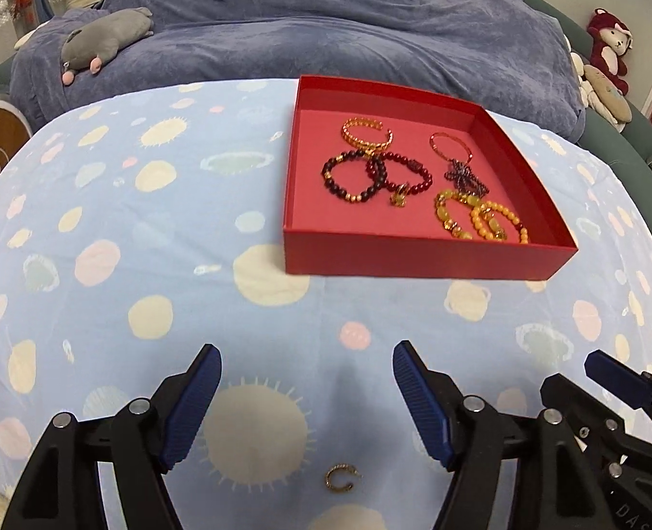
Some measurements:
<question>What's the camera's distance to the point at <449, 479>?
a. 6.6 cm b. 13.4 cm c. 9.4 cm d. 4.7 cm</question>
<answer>b</answer>
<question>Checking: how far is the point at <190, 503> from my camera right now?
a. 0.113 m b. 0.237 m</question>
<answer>a</answer>
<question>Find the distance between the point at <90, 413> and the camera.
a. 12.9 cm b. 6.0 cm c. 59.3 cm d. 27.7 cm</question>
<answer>a</answer>
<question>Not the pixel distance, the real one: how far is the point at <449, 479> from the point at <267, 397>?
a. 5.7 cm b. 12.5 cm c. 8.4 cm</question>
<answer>b</answer>
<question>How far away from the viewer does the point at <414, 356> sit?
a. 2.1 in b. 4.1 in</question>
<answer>b</answer>
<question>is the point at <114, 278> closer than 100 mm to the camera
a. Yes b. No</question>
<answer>b</answer>
